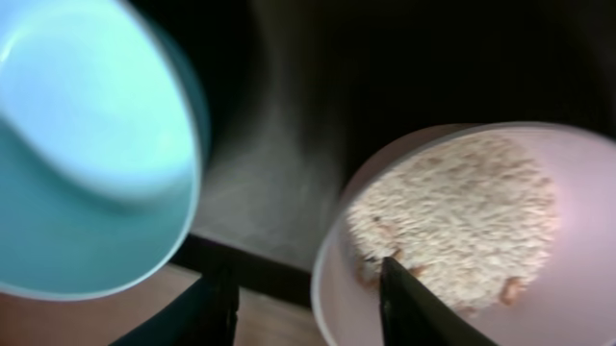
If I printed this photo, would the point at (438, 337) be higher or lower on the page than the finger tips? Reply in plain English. In the photo, the point at (438, 337) appears lower than the finger tips.
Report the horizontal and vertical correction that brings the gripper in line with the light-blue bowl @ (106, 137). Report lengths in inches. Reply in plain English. 3.6 inches to the left and 1.0 inches up, roughly.
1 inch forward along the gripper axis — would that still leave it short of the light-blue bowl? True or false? True
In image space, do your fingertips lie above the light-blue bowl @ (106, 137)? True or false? False.
